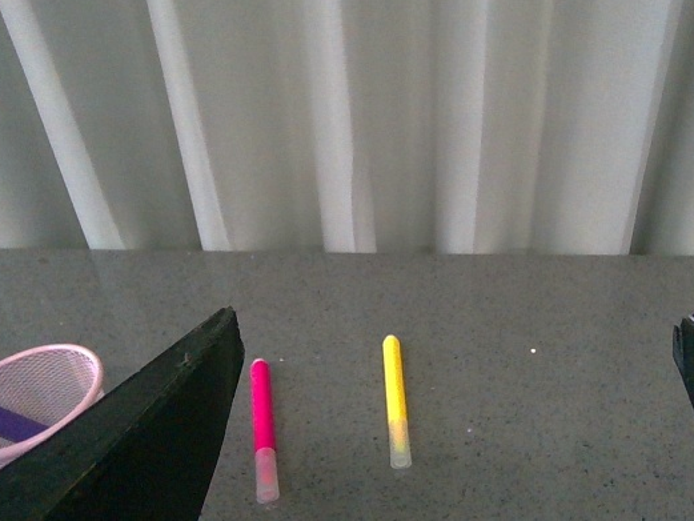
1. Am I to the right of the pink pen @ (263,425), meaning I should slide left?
Yes.
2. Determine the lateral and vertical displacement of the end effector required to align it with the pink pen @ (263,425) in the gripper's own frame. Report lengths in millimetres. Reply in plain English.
To center the pink pen @ (263,425) on the tool axis, the gripper moves 123 millimetres to the left and 291 millimetres down.
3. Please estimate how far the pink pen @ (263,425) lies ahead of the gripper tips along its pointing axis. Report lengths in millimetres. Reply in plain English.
Along the gripper's pointing direction, the pink pen @ (263,425) lies ahead of the fingertips by 201 millimetres.
